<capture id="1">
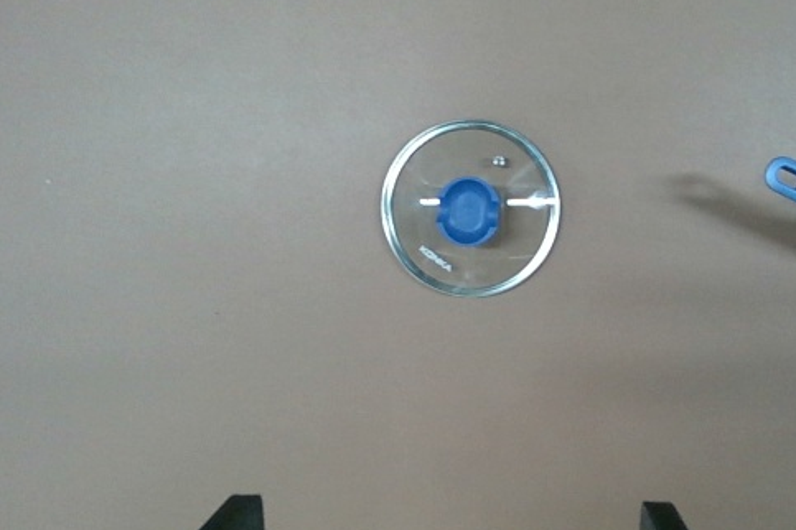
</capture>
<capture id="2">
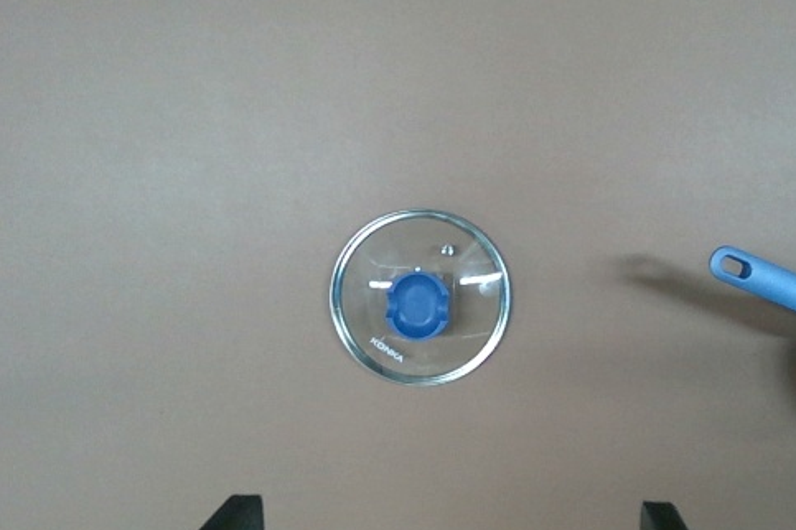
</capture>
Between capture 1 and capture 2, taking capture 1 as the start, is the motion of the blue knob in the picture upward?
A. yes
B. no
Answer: B
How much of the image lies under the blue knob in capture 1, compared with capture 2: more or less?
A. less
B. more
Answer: B
